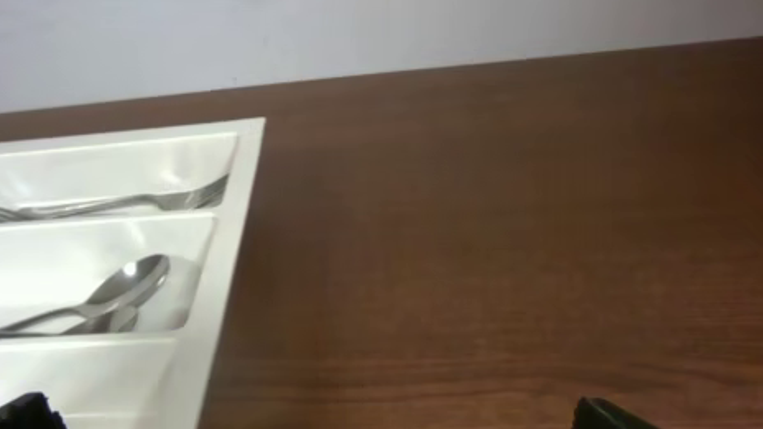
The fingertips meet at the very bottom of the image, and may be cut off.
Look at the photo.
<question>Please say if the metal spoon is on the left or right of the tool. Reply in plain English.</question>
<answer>Horizontally, the metal spoon is offset from the gripper to the left.</answer>
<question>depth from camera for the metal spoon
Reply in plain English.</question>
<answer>In camera coordinates, the metal spoon has a depth of 0.332 m.</answer>
